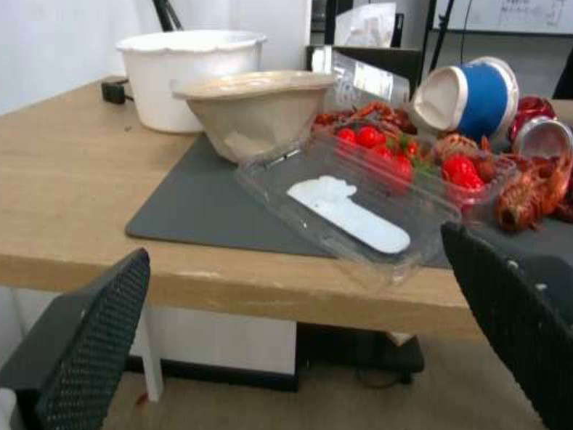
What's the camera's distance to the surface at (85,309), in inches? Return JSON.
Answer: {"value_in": 3.3}
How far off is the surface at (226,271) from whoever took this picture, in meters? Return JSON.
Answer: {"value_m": 0.237}
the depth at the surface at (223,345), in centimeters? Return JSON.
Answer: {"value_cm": 106.7}
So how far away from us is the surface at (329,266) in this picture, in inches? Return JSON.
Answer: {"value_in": 9.9}
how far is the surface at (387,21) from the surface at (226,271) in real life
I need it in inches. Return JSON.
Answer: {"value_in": 24.4}
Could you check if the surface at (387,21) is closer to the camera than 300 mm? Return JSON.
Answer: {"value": false}
